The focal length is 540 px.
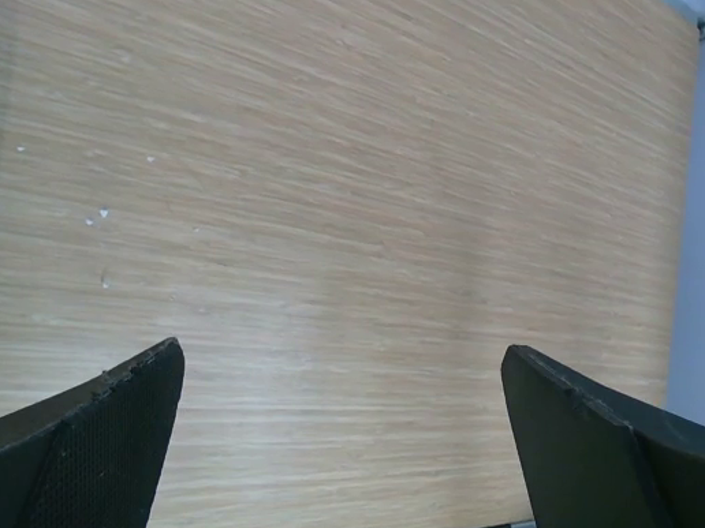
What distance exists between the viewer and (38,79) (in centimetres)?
36.4

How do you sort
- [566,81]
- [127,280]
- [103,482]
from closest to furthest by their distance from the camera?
1. [103,482]
2. [127,280]
3. [566,81]

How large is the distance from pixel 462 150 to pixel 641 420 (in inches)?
19.53

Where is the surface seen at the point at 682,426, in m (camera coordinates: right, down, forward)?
(0.056, 0.028, 0.088)

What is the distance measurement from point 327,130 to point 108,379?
389 mm

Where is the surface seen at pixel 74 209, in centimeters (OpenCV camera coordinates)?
(-19.2, -3.7, 37.2)

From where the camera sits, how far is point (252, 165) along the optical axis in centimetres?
44.1

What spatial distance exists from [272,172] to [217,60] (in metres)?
0.095

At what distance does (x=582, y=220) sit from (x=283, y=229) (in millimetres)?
402

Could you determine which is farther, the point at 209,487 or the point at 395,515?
the point at 395,515

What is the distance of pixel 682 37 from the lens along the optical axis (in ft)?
2.588

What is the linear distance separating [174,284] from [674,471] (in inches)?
14.89

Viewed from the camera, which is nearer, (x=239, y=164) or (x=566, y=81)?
(x=239, y=164)

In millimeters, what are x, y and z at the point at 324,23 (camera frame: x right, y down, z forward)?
(-24, -210, 478)

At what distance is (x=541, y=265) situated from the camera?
621 millimetres

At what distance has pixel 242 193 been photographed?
0.436m

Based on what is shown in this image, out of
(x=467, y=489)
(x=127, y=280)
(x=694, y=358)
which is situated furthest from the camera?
(x=694, y=358)

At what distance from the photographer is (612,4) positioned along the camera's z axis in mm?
699

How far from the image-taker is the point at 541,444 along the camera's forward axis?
12.3 cm

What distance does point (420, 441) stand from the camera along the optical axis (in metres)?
0.524

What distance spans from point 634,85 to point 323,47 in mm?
477

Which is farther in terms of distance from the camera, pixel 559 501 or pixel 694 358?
pixel 694 358

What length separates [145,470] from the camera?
0.401 feet
